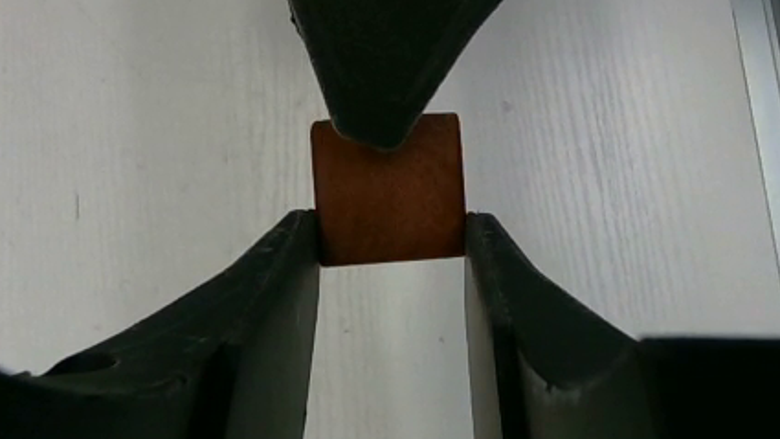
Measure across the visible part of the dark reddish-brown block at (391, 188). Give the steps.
Real size: about 3.1 cm
Opposite edges: (316, 194), (463, 184)
Size in pixels = sqrt((463 - 316)^2 + (194 - 184)^2) = 147 px
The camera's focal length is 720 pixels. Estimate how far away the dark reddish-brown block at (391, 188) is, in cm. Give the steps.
Depth = focal length * real size / size in pixels = 720 * 3.1 / 147 = 15.2 cm
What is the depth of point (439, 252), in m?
0.155
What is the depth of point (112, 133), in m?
0.297
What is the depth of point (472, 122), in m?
0.294
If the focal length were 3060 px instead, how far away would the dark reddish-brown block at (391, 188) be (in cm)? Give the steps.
Depth = focal length * real size / size in pixels = 3060 * 3.1 / 147 = 64.5 cm
